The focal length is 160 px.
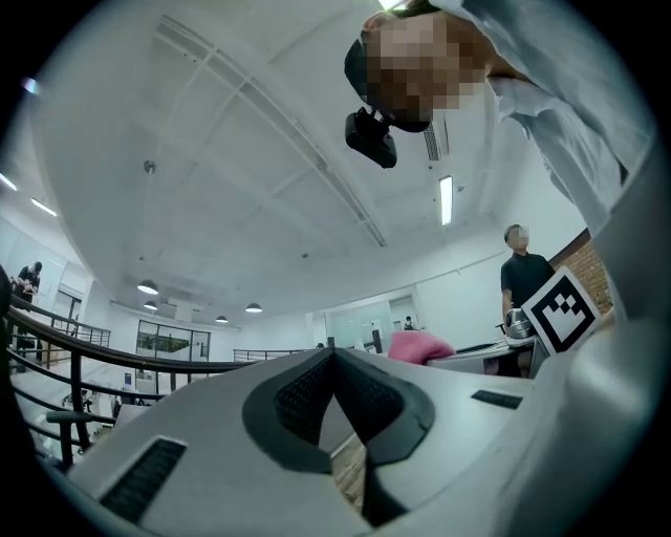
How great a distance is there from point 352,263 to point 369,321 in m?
2.546

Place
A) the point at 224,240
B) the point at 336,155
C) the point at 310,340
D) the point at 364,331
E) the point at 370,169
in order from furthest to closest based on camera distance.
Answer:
the point at 364,331
the point at 310,340
the point at 224,240
the point at 370,169
the point at 336,155

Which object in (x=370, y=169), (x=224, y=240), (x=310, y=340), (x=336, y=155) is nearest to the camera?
(x=336, y=155)

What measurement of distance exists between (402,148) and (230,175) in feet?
8.976

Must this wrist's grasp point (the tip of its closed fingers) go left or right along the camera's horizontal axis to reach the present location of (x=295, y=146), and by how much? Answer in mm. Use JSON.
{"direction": "left", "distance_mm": 534}

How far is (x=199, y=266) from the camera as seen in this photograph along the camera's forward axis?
161.90 inches

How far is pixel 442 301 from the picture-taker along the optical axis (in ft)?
10.806

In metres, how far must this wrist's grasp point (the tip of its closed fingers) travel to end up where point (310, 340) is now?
5.240

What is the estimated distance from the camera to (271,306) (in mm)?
5767

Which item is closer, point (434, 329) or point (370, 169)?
point (370, 169)

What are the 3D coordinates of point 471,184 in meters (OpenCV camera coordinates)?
(2.700, -1.704, 2.362)

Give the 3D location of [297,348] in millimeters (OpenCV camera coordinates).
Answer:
(-1346, 2757, 5039)

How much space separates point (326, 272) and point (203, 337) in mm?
6612

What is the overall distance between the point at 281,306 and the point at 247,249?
2.536m

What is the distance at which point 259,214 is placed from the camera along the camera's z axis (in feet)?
9.811

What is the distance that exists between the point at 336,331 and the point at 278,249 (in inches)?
160.40

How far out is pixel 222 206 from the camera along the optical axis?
2.597m

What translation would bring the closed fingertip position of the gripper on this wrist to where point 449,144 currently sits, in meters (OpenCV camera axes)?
(1.329, -1.535, 1.228)

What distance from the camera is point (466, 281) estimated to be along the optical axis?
3.090m

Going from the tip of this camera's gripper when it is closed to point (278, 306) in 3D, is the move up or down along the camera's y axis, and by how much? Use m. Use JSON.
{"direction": "down", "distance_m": 1.348}

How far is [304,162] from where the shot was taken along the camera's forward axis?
2168 millimetres

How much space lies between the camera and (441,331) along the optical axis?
3.167m

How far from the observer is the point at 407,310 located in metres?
5.348

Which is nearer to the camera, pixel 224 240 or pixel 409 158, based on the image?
pixel 409 158

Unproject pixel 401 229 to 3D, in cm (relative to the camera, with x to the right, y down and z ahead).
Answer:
(166.1, -102.5, 382.4)

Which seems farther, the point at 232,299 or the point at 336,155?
the point at 232,299

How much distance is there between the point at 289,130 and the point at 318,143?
0.400m
